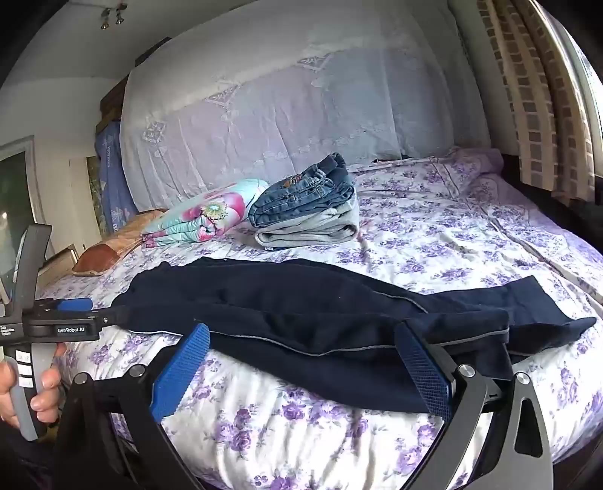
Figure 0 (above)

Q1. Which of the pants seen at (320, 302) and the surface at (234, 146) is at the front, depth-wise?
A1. Should be the pants seen at (320, 302).

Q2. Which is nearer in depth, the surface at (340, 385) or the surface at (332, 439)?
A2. The surface at (332, 439) sits closer.

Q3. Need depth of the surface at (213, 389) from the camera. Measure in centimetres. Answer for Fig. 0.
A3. 20.2 cm or so.

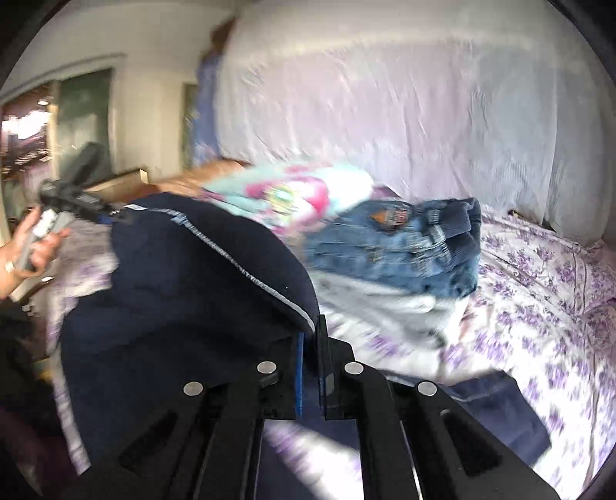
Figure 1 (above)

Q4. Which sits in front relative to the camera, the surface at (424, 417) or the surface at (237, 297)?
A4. The surface at (424, 417), by the look of it.

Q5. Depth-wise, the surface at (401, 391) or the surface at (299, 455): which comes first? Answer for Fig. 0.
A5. The surface at (299, 455) is nearer the lens.

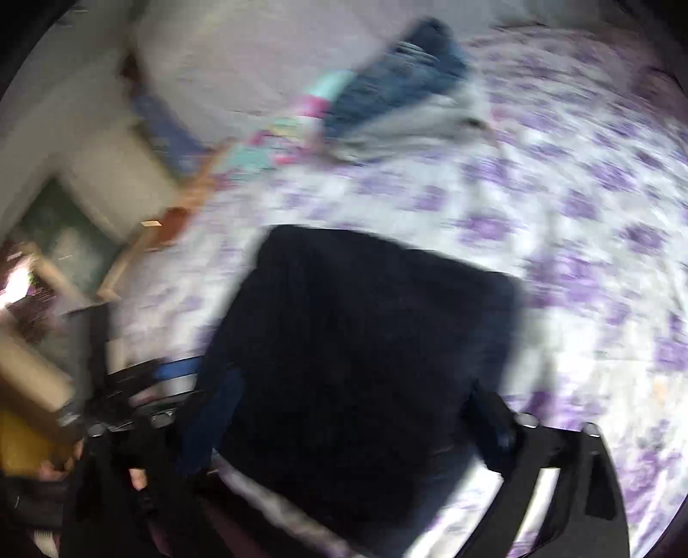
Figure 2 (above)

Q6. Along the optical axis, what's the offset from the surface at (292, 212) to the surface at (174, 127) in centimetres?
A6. The gap is 68.3 cm.

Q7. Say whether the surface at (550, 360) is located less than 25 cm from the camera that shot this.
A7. Yes.

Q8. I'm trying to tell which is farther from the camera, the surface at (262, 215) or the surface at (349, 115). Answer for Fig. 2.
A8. The more distant is the surface at (262, 215).

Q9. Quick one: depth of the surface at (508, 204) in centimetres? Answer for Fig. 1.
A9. 46.5 cm from the camera.

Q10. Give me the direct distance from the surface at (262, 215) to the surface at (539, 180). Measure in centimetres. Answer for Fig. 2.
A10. Approximately 44.1 cm.

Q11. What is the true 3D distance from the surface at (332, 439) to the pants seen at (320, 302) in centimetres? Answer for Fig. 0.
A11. Around 16.5 cm, point to point.

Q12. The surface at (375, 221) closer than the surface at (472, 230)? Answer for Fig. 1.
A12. No.

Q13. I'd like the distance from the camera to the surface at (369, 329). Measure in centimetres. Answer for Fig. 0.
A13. About 20.1 cm.

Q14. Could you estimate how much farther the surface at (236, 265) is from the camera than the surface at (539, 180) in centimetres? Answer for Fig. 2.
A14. Looks like 18.8 cm.

